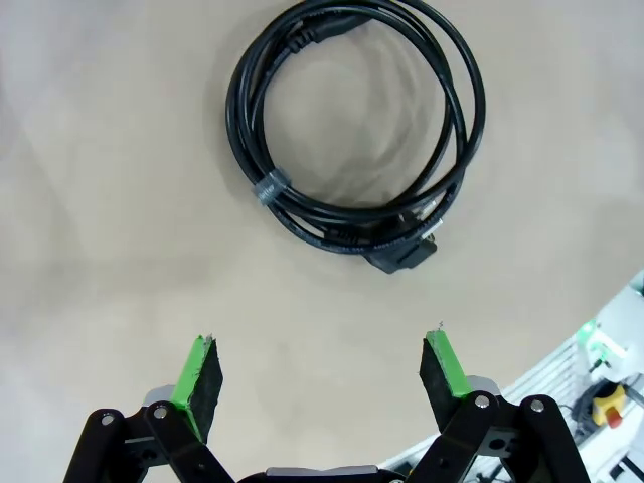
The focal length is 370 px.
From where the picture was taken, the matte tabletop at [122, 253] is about 8.2 inches away.
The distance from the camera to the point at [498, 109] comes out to 9.2 inches.
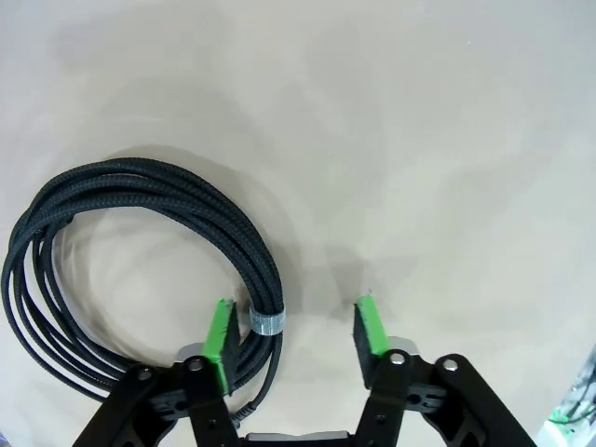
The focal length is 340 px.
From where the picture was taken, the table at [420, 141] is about 5.2 inches away.
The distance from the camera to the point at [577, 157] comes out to 5.3 inches.
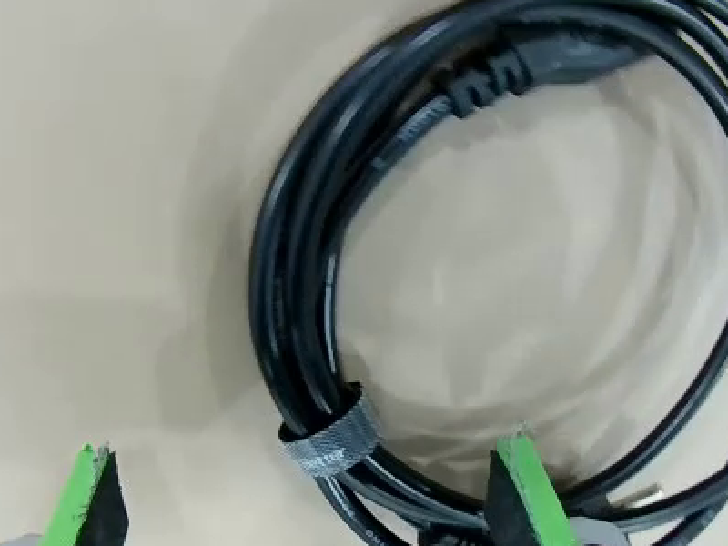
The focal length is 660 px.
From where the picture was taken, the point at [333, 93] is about 5.0 inches away.
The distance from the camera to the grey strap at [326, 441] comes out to 5.6 inches.
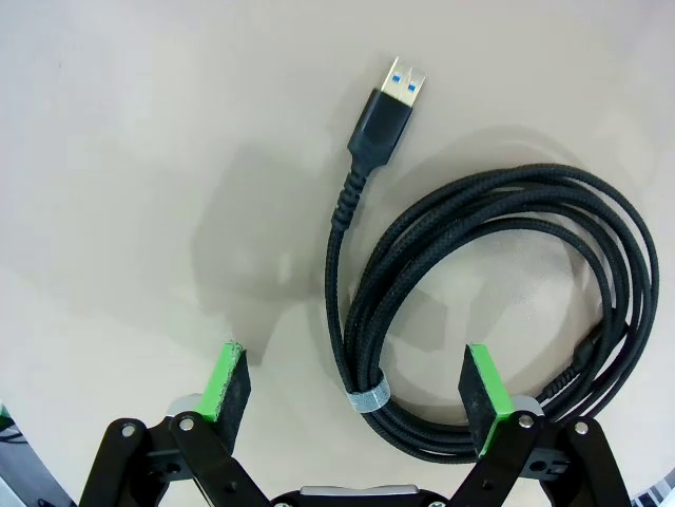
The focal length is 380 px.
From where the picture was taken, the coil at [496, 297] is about 5.7 inches away.
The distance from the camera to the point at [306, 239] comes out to 5.2 inches.
